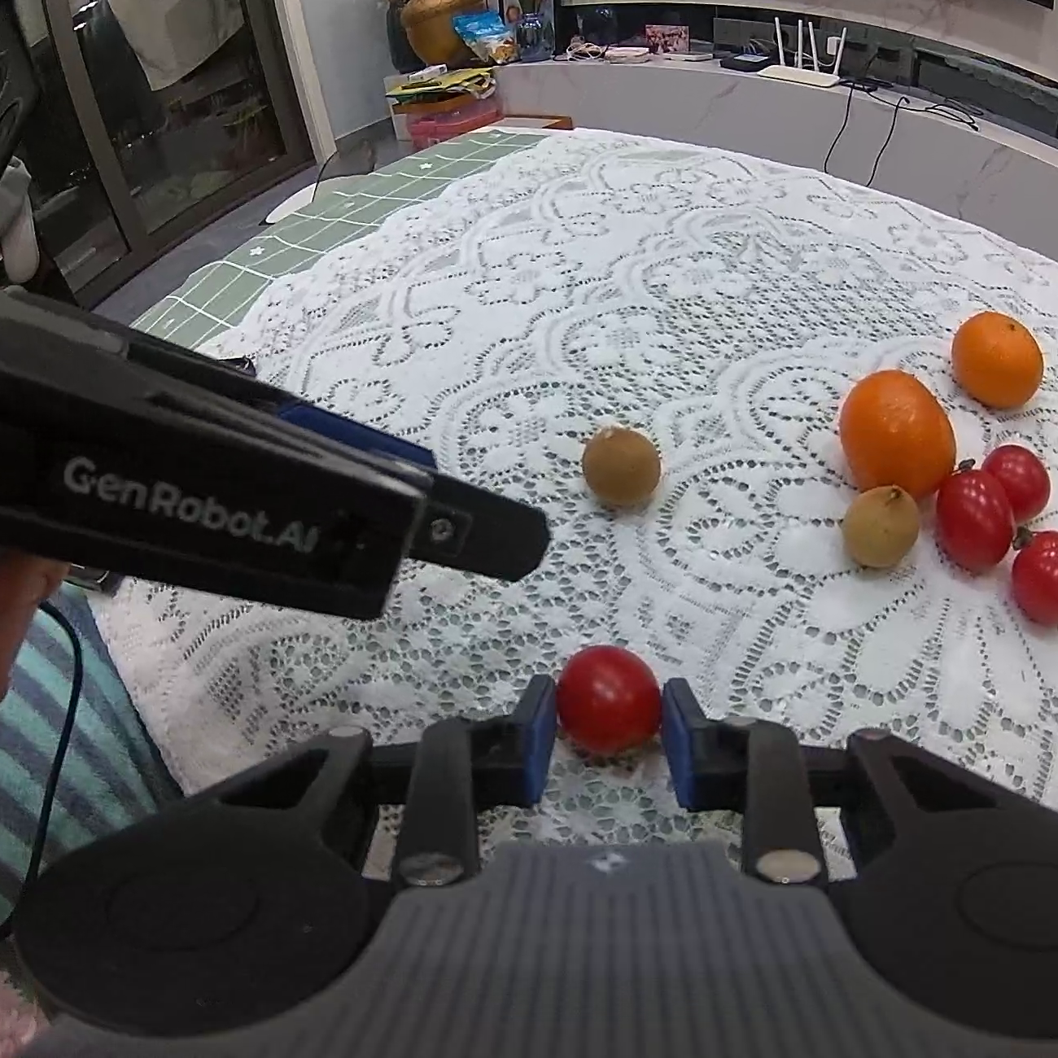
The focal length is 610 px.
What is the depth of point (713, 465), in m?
0.226
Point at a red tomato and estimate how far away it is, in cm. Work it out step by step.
Pixel: (609, 697)
Endpoints: (606, 644), (611, 758)
Span in pixels = sqrt((611 - 606)^2 + (758 - 644)^2) = 114 px
True span ≈ 2.8 cm
Depth = focal length * true span / span in pixels = 610 * 2.8 / 114 = 15.0 cm
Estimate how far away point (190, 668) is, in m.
0.188
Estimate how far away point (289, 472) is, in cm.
6.7
